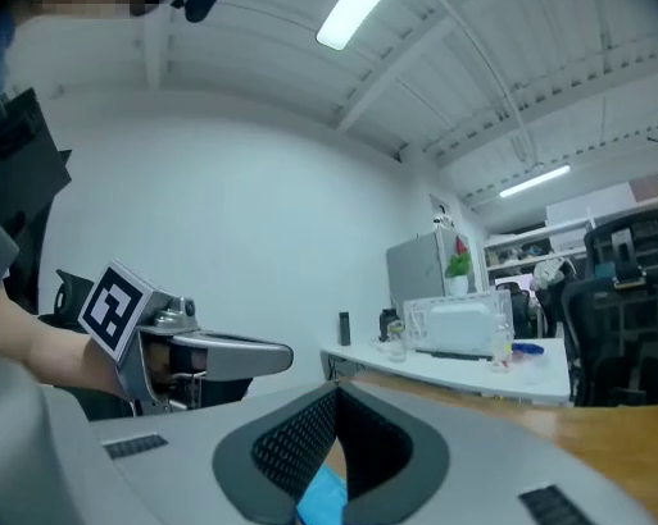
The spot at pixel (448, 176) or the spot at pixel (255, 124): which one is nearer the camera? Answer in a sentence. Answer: Comparing how far the spot at pixel (448, 176) and the spot at pixel (255, 124) are from the camera, the nearer is the spot at pixel (255, 124).
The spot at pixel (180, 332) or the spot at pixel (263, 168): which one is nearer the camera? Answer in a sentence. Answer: Comparing how far the spot at pixel (180, 332) and the spot at pixel (263, 168) are from the camera, the nearer is the spot at pixel (180, 332).
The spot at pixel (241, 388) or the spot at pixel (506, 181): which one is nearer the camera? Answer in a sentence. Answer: Comparing how far the spot at pixel (241, 388) and the spot at pixel (506, 181) are from the camera, the nearer is the spot at pixel (241, 388).
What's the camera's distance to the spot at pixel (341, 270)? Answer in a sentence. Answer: The distance from the camera to the spot at pixel (341, 270) comes out to 4.5 ft.
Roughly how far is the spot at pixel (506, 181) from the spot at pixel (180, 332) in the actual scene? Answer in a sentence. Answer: The spot at pixel (180, 332) lies at a distance from the spot at pixel (506, 181) of about 13.8 ft.
